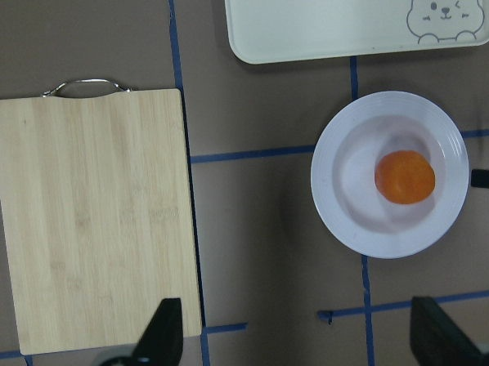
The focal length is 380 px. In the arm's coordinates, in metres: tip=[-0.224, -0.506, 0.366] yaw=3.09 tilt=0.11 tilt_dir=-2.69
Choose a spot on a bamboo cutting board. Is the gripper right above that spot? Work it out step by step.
Bamboo cutting board: pixel (95, 196)
Where the gripper would land: (249, 197)
Offset right in the picture ~ -0.205 m
Offset up in the picture ~ 0.010 m
Picture right, in the arm's axes = (cos(yaw), sin(yaw)) = (cos(3.09), sin(3.09)) = (-0.999, 0.052)
Picture up, in the arm's axes = (-sin(yaw), cos(yaw)) = (-0.052, -0.999)
Move = offset right * picture right + offset up * picture up = -0.205 * (-0.999, 0.052) + 0.010 * (-0.052, -0.999) = (0.204, -0.021) m
New position = tip + move = (-0.224, -0.506) + (0.204, -0.021) = (-0.020, -0.527) m
Distance to move = sqrt(0.204**2 + (-0.021)**2) = 0.205 m
Lined up (within 0.02 m)? 0.205 >= 0.02, so no
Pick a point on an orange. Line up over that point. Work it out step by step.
Orange: pixel (404, 176)
Where the gripper would land: (249, 197)
Offset right in the picture ~ 0.192 m
Offset up in the picture ~ 0.029 m
Picture right, in the arm's axes = (cos(yaw), sin(yaw)) = (cos(3.09), sin(3.09)) = (-0.999, 0.052)
Picture up, in the arm's axes = (-sin(yaw), cos(yaw)) = (-0.052, -0.999)
Move = offset right * picture right + offset up * picture up = 0.192 * (-0.999, 0.052) + 0.029 * (-0.052, -0.999) = (-0.193, -0.019) m
New position = tip + move = (-0.224, -0.506) + (-0.193, -0.019) = (-0.417, -0.525) m
Distance to move = sqrt((-0.193)**2 + (-0.019)**2) = 0.194 m
Already lined up (within 0.02 m)? 0.194 >= 0.02, so no
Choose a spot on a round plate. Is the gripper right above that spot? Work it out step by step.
Round plate: pixel (384, 122)
Where the gripper would land: (249, 197)
Offset right in the picture ~ 0.186 m
Offset up in the picture ~ 0.099 m
Picture right, in the arm's axes = (cos(yaw), sin(yaw)) = (cos(3.09), sin(3.09)) = (-0.999, 0.052)
Picture up, in the arm's axes = (-sin(yaw), cos(yaw)) = (-0.052, -0.999)
Move = offset right * picture right + offset up * picture up = 0.186 * (-0.999, 0.052) + 0.099 * (-0.052, -0.999) = (-0.191, -0.089) m
New position = tip + move = (-0.224, -0.506) + (-0.191, -0.089) = (-0.415, -0.595) m
Distance to move = sqrt((-0.191)**2 + (-0.089)**2) = 0.211 m
Lined up (within 0.02 m)? 0.211 >= 0.02, so no
